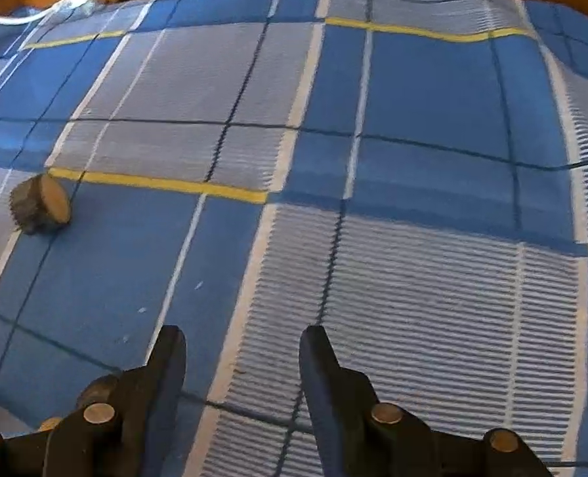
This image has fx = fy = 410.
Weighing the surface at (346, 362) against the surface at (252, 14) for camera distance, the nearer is the surface at (346, 362).
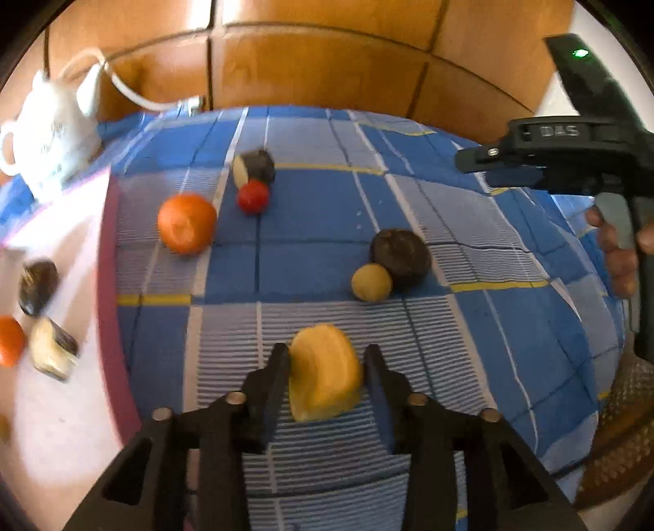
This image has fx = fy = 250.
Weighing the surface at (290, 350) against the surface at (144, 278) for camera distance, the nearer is the surface at (290, 350).
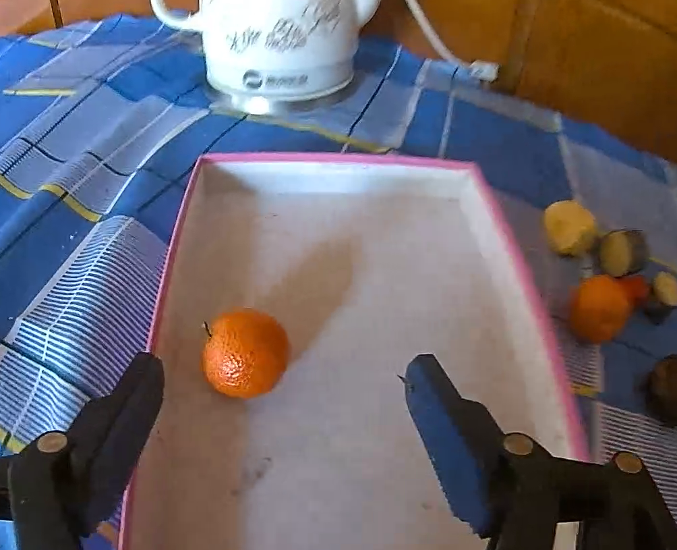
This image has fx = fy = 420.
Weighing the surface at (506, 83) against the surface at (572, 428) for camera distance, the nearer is the surface at (572, 428).
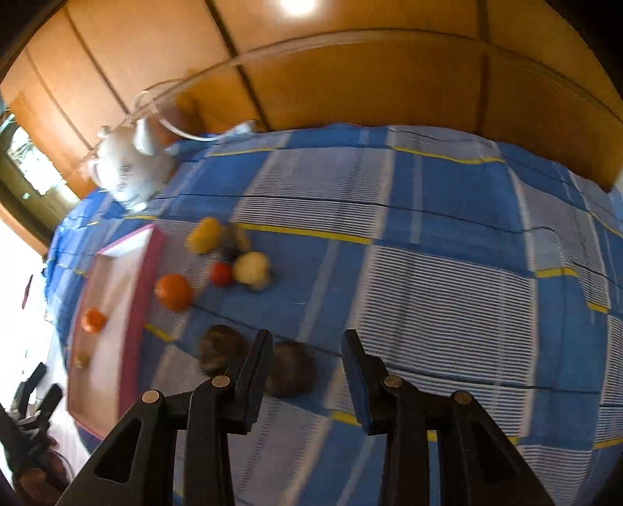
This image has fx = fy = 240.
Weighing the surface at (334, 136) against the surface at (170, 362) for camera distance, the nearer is the surface at (170, 362).
